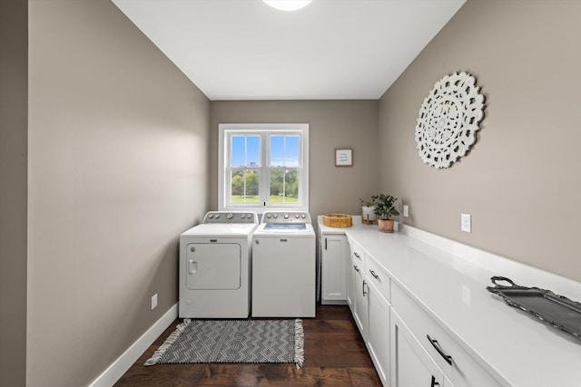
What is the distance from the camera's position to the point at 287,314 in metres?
2.34

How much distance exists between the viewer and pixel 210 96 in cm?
306

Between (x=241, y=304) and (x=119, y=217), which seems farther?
(x=241, y=304)

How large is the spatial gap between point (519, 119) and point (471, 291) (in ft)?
2.84

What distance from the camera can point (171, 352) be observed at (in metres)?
1.87

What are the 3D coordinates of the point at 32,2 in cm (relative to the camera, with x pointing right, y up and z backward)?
(-119, 88, -108)

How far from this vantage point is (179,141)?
2408 mm

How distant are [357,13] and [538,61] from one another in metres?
1.06

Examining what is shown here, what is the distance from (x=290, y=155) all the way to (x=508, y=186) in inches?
94.0

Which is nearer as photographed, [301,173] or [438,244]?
[438,244]

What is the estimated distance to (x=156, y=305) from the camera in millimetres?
2045

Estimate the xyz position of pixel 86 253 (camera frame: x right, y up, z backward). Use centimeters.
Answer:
(-118, -35, -137)

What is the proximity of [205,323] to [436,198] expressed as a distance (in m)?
2.34

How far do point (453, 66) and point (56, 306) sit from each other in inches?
109

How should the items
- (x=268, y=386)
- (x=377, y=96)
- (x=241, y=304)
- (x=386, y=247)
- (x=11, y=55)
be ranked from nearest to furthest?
(x=11, y=55), (x=268, y=386), (x=386, y=247), (x=241, y=304), (x=377, y=96)

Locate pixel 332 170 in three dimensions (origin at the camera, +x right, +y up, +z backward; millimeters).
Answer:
(565, 304, -3162)

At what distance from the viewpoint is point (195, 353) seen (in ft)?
6.11

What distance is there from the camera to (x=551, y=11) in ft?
3.32

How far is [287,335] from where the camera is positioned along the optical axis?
2070mm

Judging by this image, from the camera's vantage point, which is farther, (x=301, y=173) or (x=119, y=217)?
(x=301, y=173)

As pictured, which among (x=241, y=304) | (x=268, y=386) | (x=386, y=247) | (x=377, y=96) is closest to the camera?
(x=268, y=386)

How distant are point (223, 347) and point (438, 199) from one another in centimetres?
207

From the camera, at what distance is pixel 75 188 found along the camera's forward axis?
50.9 inches
